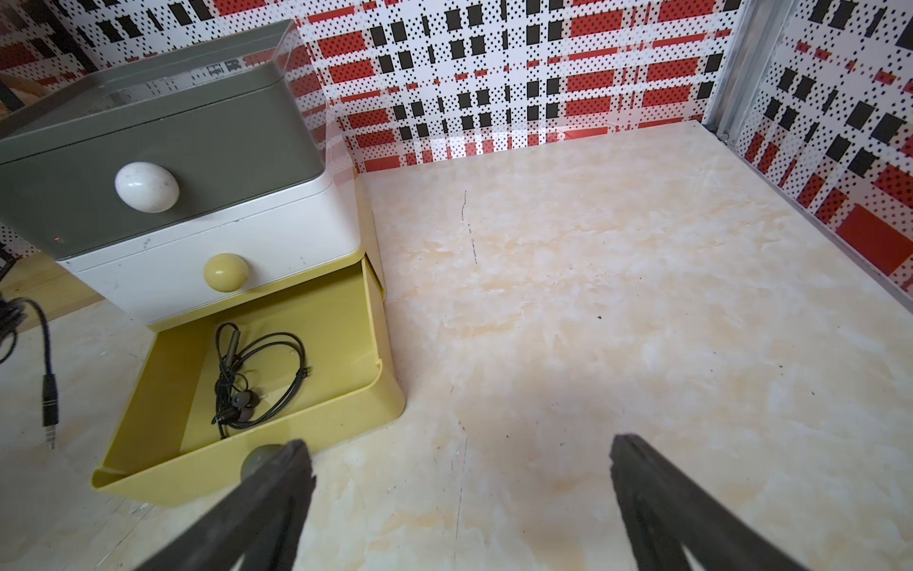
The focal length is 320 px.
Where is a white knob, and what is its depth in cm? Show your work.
Location: (144, 183)
Opposite edges: (139, 210), (154, 164)
Apparent size = sqrt((154 - 139)^2 + (210 - 164)^2) = 48 px
True size: about 2.8 cm
Depth = focal length * true size / apparent size = 320 * 2.8 / 48 = 18.7 cm
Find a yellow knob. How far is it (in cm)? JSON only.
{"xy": [226, 270], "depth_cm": 24.5}
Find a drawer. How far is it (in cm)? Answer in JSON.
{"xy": [350, 351], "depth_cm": 31.1}
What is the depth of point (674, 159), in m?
0.437
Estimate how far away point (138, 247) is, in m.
0.235
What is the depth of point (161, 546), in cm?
23.4
